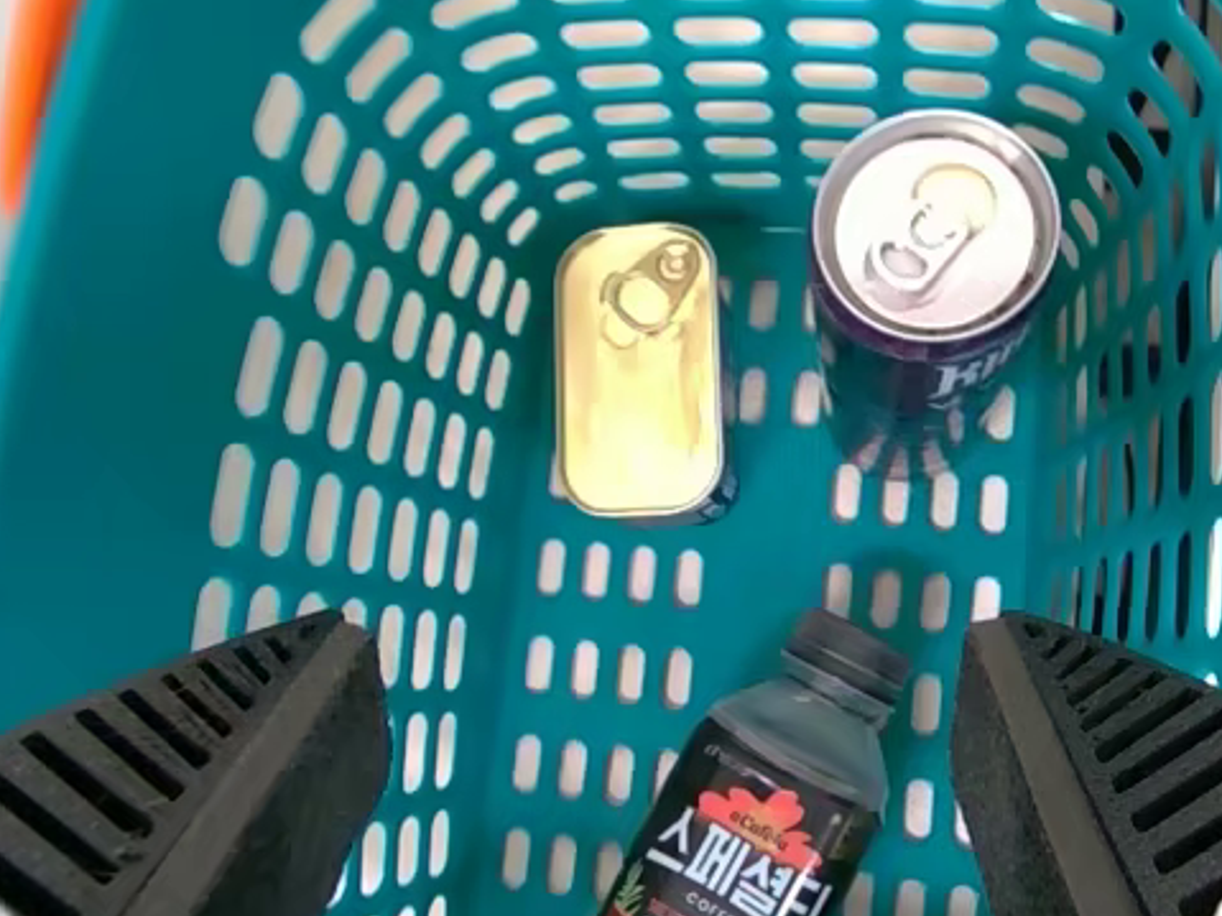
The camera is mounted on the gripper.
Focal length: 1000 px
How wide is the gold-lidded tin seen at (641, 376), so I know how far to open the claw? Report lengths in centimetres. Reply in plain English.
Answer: The gold-lidded tin seen at (641, 376) has a width of 5.6 cm.
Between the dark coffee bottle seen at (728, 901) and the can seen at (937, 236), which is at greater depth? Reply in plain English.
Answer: Seen from the camera, of the dark coffee bottle seen at (728, 901) and the can seen at (937, 236) the further one is the dark coffee bottle.
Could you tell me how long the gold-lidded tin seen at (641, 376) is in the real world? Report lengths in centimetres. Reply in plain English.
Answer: The overall length of the gold-lidded tin seen at (641, 376) works out to 10.3 cm.
